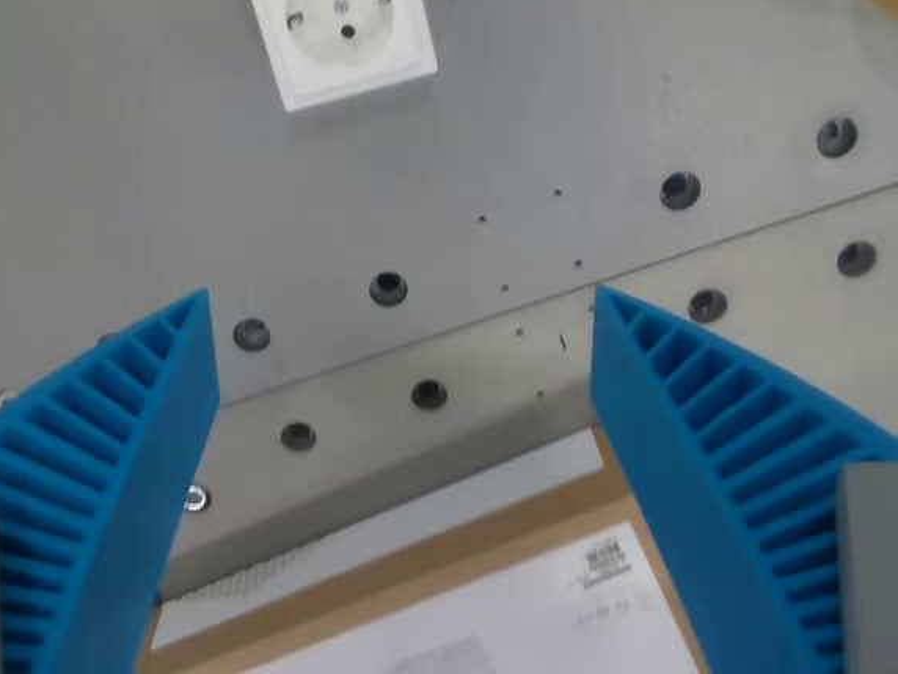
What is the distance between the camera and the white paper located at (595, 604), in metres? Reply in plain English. Depth: 0.442 m.
